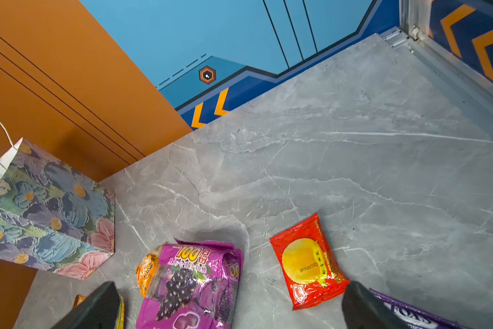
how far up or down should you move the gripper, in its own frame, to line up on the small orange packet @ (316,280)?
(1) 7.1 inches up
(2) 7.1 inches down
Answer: (2) 7.1 inches down
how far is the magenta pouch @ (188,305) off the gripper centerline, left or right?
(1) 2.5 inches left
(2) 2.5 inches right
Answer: (1) 2.5 inches left
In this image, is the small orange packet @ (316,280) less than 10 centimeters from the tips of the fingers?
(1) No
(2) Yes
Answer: (1) No
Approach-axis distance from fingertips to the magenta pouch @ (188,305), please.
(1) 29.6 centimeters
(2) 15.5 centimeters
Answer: (2) 15.5 centimeters
